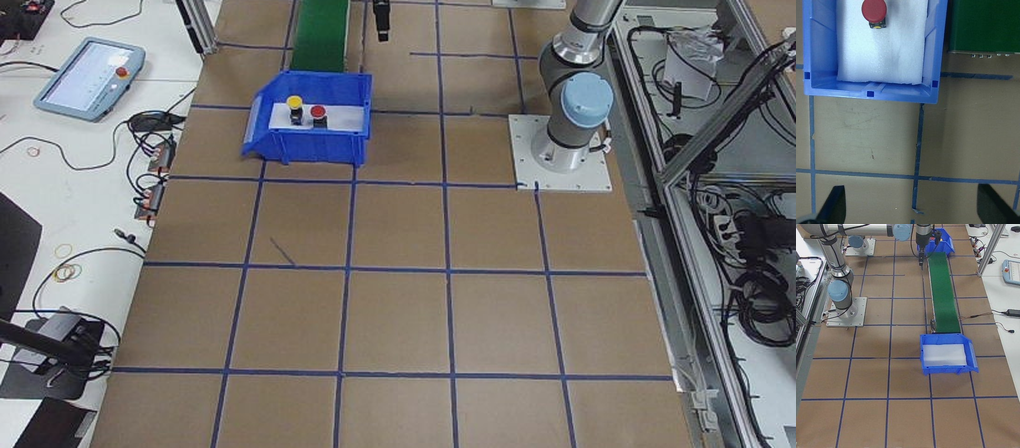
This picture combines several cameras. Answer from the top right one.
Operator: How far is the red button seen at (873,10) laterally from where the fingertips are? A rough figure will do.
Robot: left 43 millimetres
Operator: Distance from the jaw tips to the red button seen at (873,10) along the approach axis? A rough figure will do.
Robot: approximately 188 millimetres
